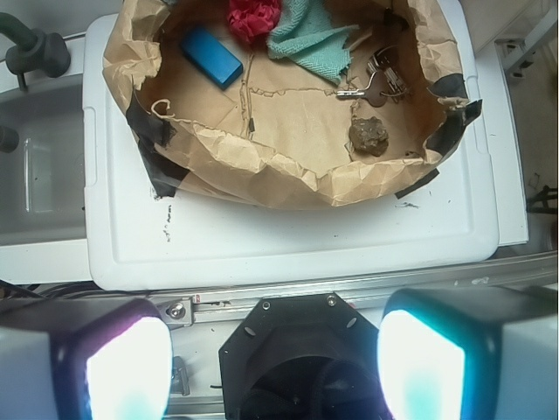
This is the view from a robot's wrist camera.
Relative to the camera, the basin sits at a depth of thirty centimetres.
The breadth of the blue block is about three centimetres.
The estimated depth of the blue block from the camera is twenty-eight centimetres.
